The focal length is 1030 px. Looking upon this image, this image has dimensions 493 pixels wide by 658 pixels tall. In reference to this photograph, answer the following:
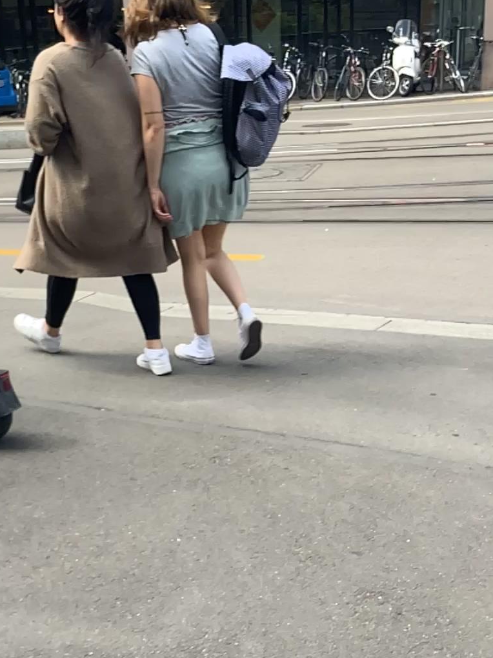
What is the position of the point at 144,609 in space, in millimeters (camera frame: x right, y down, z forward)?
(-261, 718, 2620)

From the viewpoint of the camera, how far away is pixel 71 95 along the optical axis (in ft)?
14.2

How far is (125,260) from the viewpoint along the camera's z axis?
4.42m

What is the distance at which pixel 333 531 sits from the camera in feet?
9.78

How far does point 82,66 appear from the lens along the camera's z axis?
170 inches

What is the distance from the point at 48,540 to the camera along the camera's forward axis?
300 centimetres

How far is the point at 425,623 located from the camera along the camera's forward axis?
2.50m

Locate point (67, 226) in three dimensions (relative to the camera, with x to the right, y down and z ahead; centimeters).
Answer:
(-76, -44, 441)

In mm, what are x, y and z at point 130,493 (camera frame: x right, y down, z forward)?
(-372, 524, 3285)

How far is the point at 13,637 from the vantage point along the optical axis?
2516 mm

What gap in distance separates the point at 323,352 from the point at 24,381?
134 centimetres

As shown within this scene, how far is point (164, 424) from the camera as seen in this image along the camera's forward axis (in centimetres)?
386

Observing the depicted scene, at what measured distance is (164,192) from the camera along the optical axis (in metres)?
4.34
